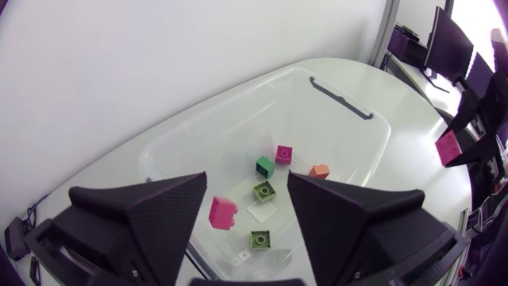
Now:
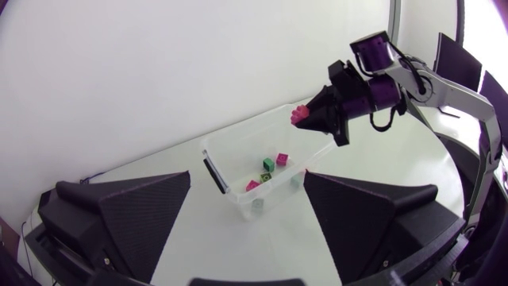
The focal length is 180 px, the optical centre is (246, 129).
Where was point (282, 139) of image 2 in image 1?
[280, 121]
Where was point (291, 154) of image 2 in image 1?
[295, 146]
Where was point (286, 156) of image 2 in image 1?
[289, 149]
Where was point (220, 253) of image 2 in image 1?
out of view
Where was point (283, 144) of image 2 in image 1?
[283, 129]
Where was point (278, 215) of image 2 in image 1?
[293, 248]
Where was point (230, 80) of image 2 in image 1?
[192, 37]
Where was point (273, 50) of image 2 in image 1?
out of view
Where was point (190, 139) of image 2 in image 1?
[140, 132]
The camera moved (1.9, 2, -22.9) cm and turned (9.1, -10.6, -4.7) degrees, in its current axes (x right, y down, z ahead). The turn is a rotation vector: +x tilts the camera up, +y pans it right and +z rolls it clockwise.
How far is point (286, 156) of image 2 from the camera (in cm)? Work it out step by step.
Same point in image 1: (289, 149)
Lens distortion: small
Corrected for the turn = (289, 149) rotated by (-9.1, 10.6, 4.7) degrees = (325, 186)
Shift in x = 325 − 286 = 39 px
Pixels from centre = 325 − 246 = 79 px
Depth = (focal length × move right − pixels from centre × move ahead) / shift = (180 × 1.9 − 79 × (-22.9)) / 39 = (342 − (-1809.1)) / 39 = 2151.1 / 39 = 55.2 cm
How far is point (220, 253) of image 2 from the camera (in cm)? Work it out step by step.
Same point in image 1: out of view, so can't triangulate
Depth by eye ≈ 35.1 cm
